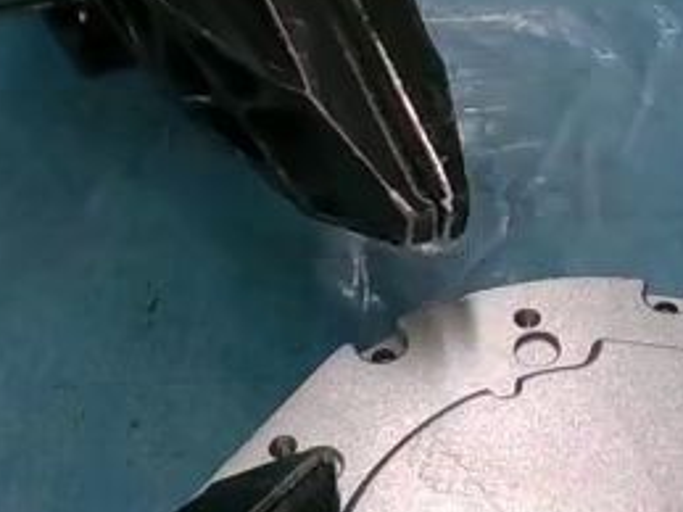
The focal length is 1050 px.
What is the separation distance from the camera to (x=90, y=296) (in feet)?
0.585

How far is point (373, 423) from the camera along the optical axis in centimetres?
10.4

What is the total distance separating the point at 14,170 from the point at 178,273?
4.3cm

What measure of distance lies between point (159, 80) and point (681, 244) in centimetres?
8.7

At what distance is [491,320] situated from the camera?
11.3 centimetres

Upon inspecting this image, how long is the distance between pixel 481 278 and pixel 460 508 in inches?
3.36

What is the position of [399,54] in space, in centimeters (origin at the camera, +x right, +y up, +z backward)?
(0.7, 2.2, -12.0)

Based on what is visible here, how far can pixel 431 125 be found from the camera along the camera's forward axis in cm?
11.4

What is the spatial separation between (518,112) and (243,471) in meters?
0.120

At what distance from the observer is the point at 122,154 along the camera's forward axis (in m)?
0.202

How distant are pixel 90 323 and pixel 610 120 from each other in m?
0.100

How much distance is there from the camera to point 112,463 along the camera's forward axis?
155 millimetres

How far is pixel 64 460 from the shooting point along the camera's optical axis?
0.513 feet

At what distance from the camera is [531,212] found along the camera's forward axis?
18.0 cm

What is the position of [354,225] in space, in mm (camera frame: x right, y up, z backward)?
(2, 3, -119)

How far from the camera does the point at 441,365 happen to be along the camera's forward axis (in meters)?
0.109

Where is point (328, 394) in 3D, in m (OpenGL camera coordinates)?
(-0.001, -0.014, -0.109)
